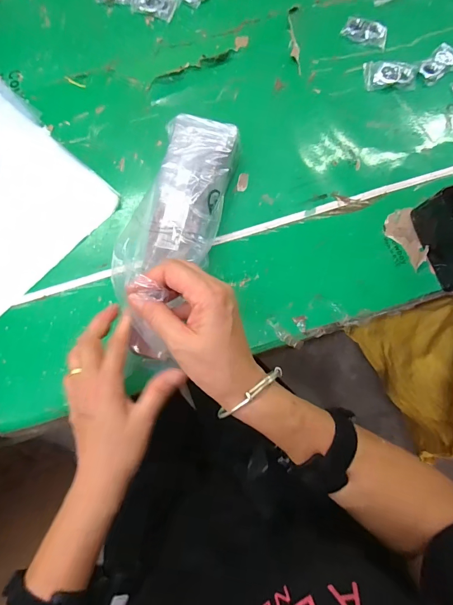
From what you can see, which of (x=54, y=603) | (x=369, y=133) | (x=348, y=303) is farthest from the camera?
(x=369, y=133)

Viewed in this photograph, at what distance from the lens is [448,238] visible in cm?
41.4

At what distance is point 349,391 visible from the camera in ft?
3.310

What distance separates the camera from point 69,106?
1.662ft

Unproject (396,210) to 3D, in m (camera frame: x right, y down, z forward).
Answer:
(0.224, -0.120, 0.457)

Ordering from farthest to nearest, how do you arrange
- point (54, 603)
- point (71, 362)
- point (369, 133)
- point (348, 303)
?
point (369, 133)
point (348, 303)
point (71, 362)
point (54, 603)

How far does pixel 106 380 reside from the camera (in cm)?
32.1

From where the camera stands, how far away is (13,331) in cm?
43.4

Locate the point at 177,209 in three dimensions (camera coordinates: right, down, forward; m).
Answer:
(-0.058, -0.110, 0.413)

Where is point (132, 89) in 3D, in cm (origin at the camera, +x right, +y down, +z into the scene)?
(-13.8, -31.2, 51.0)

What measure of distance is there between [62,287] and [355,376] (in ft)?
2.779

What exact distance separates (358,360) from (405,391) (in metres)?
0.199

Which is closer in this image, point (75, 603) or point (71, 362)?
point (75, 603)

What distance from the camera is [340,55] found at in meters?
0.508

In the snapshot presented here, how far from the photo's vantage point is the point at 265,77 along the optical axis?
1.641ft

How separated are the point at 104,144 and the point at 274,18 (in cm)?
31.6

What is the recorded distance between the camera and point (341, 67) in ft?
1.654

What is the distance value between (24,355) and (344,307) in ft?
1.315

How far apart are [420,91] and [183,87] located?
34.0 cm

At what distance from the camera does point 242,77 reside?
503 mm

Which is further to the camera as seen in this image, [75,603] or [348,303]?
[348,303]

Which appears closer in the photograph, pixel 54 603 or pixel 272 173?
pixel 54 603

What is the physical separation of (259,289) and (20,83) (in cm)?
47.7
